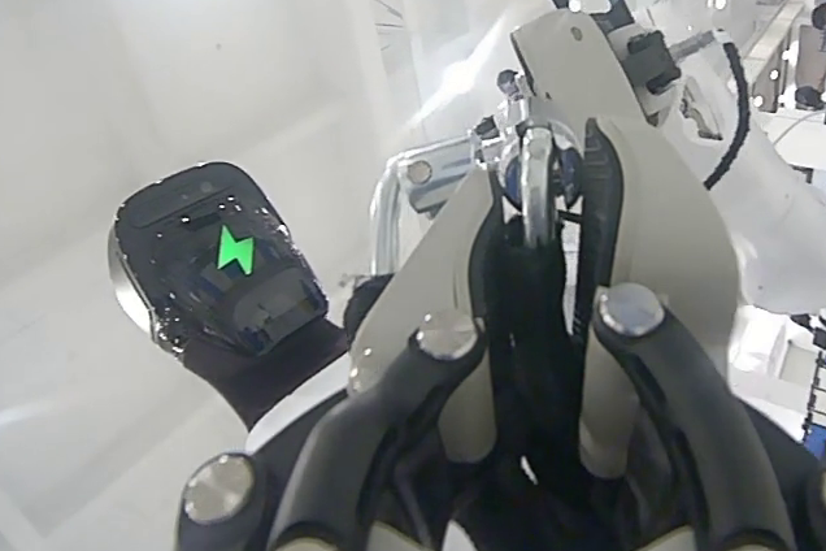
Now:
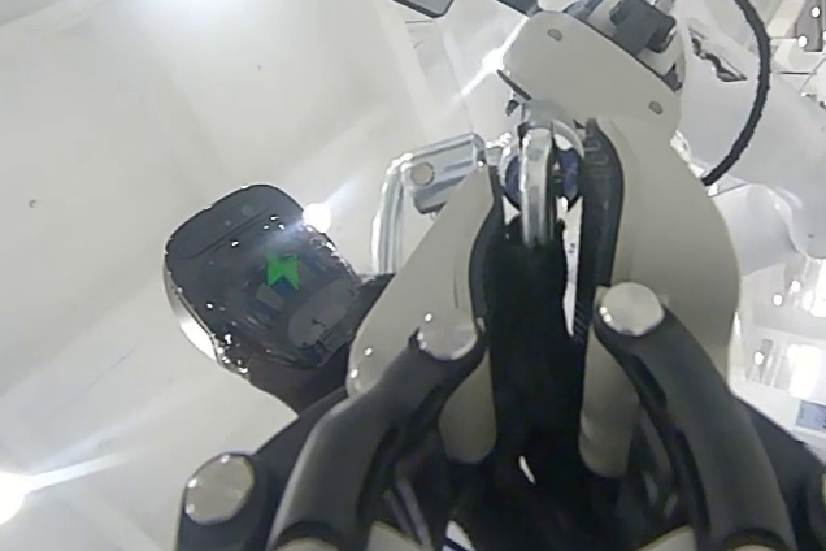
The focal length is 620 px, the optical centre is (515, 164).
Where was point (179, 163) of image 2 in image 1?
[123, 132]
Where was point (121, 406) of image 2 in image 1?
[22, 378]
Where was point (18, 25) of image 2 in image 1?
out of view
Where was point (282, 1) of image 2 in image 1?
out of view
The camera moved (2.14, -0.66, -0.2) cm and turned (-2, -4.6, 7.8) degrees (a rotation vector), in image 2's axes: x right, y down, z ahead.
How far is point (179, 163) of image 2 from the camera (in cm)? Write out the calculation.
Same point in image 1: (123, 132)
Lens distortion: too large to triangulate
Depth ≈ 334.3 cm
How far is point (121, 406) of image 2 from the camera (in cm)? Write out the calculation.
Same point in image 1: (22, 378)
Lens distortion: too large to triangulate
Depth ≈ 325.5 cm
